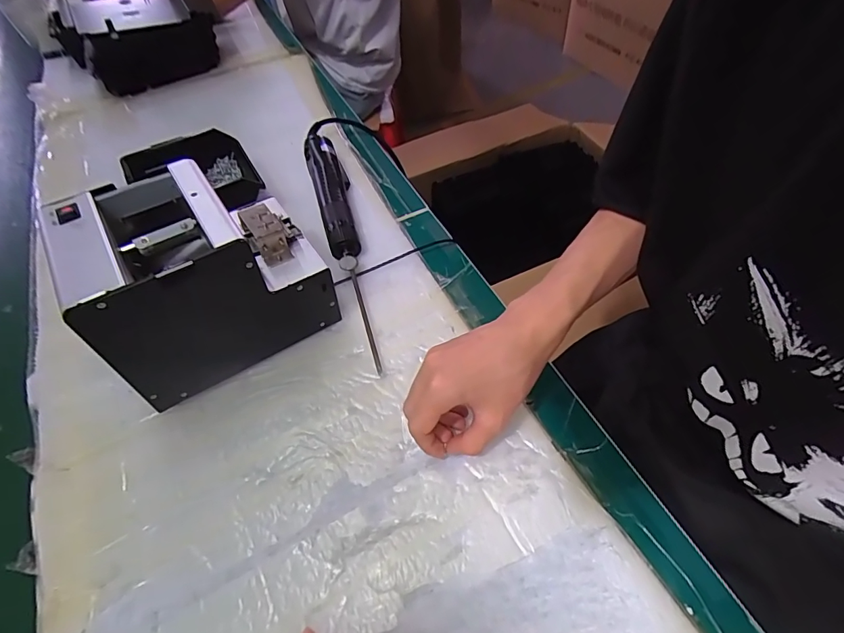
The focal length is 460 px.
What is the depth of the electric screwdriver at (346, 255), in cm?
51.3
